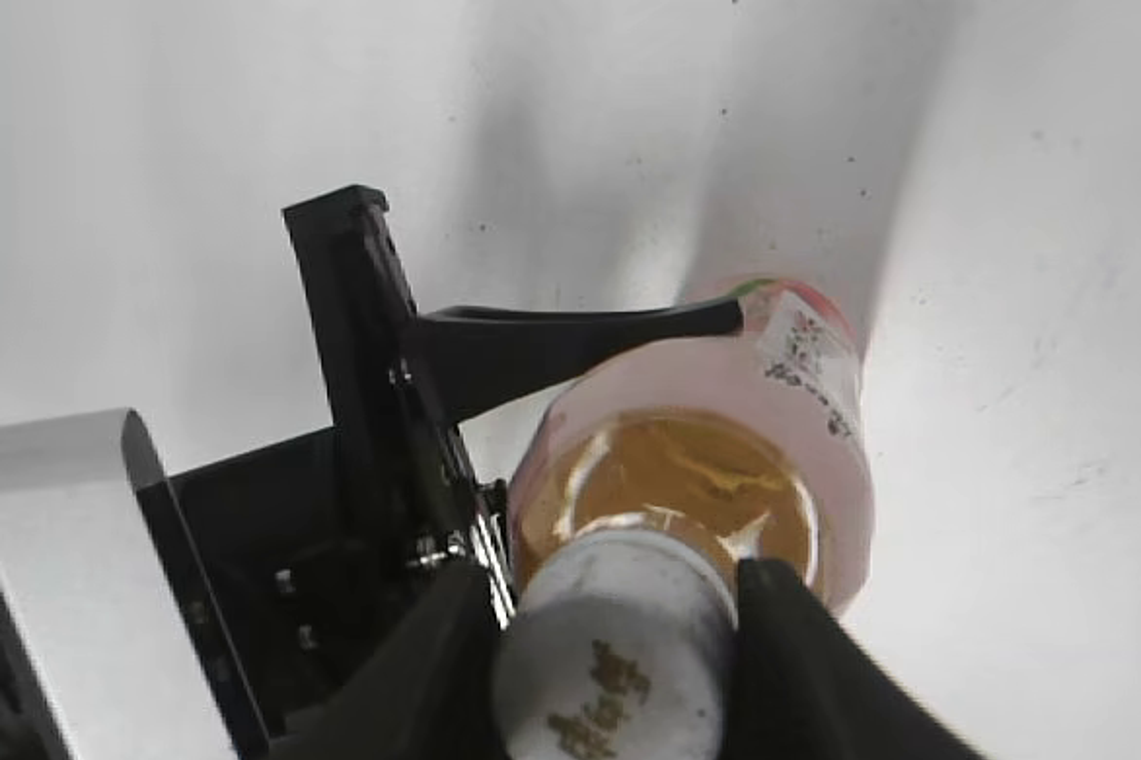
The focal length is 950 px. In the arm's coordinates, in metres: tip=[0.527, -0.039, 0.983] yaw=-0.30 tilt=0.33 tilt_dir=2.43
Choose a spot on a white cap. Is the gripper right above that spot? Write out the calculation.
White cap: pixel (612, 663)
Going straight down, the gripper lands at: (618, 632)
Offset right in the image: about 0.005 m
Offset up in the image: about 0.006 m (as if seen from straight overhead; perspective puts the point's pixel below the landing spot)
Image right, in the arm's axes = (cos(yaw), sin(yaw)) = (cos(-0.30), sin(-0.30)) = (0.955, -0.296)
Image up, in the arm's axes = (-sin(yaw), cos(yaw)) = (0.296, 0.955)
Move = offset right * image right + offset up * image up = 0.005 * (0.955, -0.296) + 0.006 * (0.296, 0.955) = (0.007, 0.004) m
New position = tip + move = (0.527, -0.039) + (0.007, 0.004) = (0.534, -0.035) m
Distance to move = sqrt(0.007^2 + 0.004^2) = 0.008 m
Lined up (within 0.02 m)? 0.008 < 0.02, so yes
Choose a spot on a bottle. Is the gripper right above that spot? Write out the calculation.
Bottle: pixel (694, 456)
Going straight down, the gripper lands at: (618, 632)
Offset right in the image: about 0.004 m
Offset up in the image: about 0.016 m
Image right, in the arm's axes = (cos(yaw), sin(yaw)) = (cos(-0.30), sin(-0.30)) = (0.955, -0.296)
Image up, in the arm's axes = (-sin(yaw), cos(yaw)) = (0.296, 0.955)
Move = offset right * image right + offset up * image up = 0.004 * (0.955, -0.296) + 0.016 * (0.296, 0.955) = (0.009, 0.014) m
New position = tip + move = (0.527, -0.039) + (0.009, 0.014) = (0.536, -0.025) m
Distance to move = sqrt(0.009^2 + 0.014^2) = 0.017 m
Lined up (within 0.02 m)? 0.017 < 0.02, so yes
